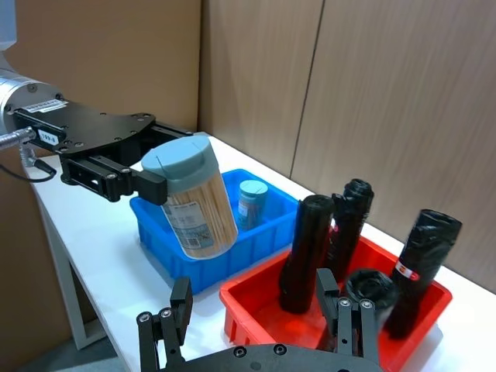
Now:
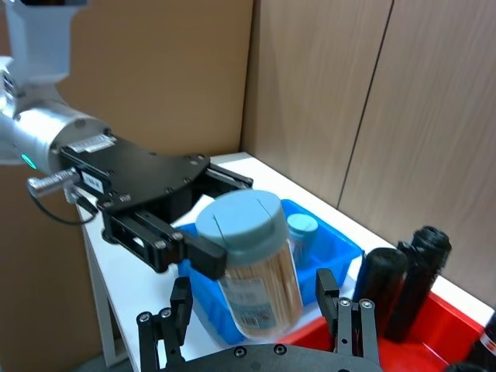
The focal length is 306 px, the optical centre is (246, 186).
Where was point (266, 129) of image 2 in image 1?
[222, 107]
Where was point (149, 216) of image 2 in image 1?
[102, 158]
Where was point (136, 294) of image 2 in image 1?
[101, 260]
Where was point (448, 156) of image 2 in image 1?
[378, 122]
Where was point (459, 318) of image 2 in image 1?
[383, 254]
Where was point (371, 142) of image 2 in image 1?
[316, 115]
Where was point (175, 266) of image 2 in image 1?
[138, 234]
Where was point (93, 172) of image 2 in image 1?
[48, 128]
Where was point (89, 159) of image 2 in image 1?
[43, 117]
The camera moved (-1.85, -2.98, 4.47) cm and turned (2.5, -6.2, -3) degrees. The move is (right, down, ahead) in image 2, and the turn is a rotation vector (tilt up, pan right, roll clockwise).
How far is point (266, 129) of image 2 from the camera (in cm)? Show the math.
In image 1: (222, 107)
Lens distortion: small
With the camera's turn undone = (222, 107) rotated by (-2.5, 6.2, 3) degrees = (259, 121)
Shift in y = 121 - 129 = -8 px, too small to triangulate
Depth ≈ 85.7 cm
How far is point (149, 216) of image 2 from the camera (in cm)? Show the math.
In image 1: (102, 158)
Lens distortion: small
With the camera's turn undone = (102, 158) rotated by (-2.5, 6.2, 3) degrees = (142, 166)
Shift in y = 166 - 216 = -50 px
Pixels from centre = 166 - 186 = -20 px
Depth = (focal length × move down - pixels from centre × move ahead) / shift = (306 × (-2.98) - (-20) × 4.47) / (-50) = (-911.88 - (-89.4)) / (-50) = -822.48 / (-50) = 16.4 cm
